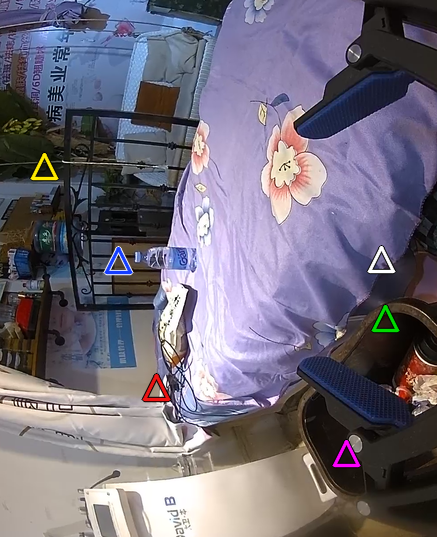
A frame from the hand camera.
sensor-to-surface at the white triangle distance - 30.0 cm.
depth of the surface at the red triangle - 146.3 cm.
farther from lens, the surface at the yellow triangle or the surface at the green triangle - The surface at the yellow triangle.
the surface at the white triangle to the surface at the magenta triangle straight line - 32.8 cm.
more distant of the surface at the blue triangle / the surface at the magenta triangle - The surface at the blue triangle.
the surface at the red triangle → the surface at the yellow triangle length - 209.0 cm.
